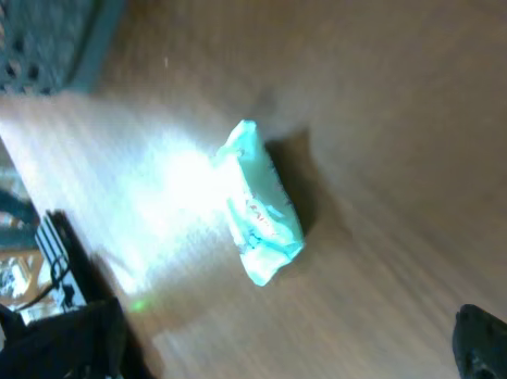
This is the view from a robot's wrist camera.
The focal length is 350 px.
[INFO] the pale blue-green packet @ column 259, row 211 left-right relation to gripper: Left
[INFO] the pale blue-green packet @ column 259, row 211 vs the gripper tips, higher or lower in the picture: Higher
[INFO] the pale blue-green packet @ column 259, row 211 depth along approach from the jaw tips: 0.177 meters
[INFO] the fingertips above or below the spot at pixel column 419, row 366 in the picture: Above
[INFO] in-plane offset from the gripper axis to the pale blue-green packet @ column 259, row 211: 0.017 meters left, 0.057 meters down
